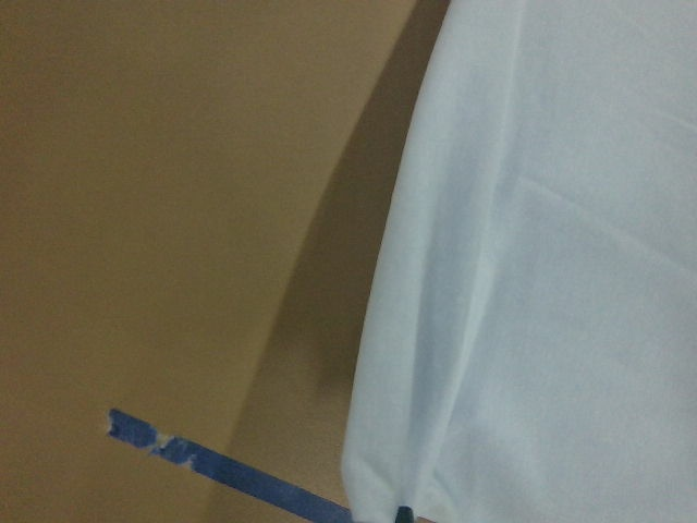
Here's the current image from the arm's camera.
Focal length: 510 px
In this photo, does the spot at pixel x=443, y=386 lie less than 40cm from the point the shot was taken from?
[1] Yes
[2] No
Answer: 1
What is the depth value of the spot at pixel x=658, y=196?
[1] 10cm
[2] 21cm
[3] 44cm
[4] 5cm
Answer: 2
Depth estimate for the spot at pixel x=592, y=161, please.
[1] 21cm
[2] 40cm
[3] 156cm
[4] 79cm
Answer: 1
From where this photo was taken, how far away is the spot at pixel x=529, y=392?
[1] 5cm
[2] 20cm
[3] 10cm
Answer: 2
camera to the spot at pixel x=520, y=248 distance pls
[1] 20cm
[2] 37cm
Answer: 1
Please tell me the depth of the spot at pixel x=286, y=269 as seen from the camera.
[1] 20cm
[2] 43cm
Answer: 1
